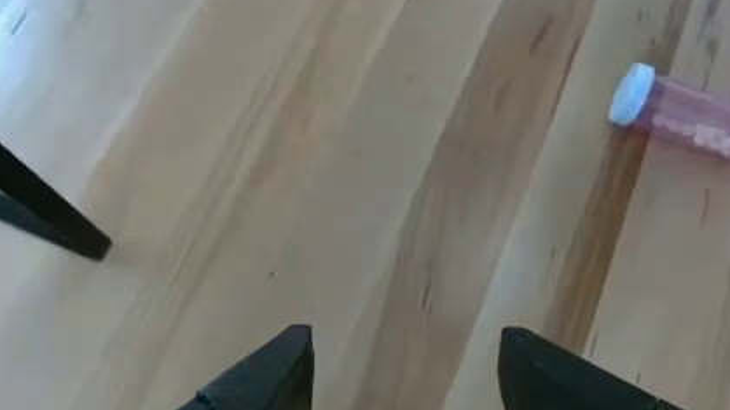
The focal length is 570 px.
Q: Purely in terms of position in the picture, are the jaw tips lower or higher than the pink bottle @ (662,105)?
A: Lower.
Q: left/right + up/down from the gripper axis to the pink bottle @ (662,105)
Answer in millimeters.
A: 126 millimeters to the right, 32 millimeters up.
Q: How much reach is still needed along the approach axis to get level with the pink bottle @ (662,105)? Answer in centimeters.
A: 17.1 centimeters.
